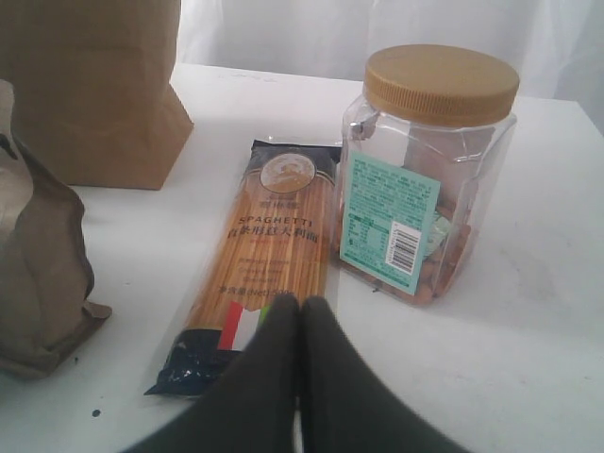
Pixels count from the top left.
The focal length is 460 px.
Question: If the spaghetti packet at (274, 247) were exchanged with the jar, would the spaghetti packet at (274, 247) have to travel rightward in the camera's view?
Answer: yes

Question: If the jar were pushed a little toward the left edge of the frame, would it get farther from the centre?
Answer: no

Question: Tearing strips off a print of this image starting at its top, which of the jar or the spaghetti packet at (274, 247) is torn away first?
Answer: the jar

